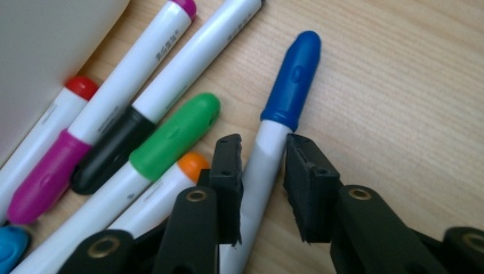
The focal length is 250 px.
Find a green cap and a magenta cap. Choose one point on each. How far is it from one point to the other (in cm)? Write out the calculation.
Green cap: pixel (176, 134), depth ≈ 10.8 cm
Magenta cap: pixel (43, 180), depth ≈ 11.0 cm
Gap in the image plane ≈ 6.4 cm
Depth gap = 11.0 − 10.8 = 0.2 cm
Distance = √(gap in the image plane² + depth gap²) = √(6.4² + 0.2²) = 6.4 cm
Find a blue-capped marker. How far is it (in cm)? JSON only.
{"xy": [291, 80], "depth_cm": 11.1}
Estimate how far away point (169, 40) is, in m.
0.123
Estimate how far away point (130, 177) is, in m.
0.106
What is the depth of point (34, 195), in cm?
11.0
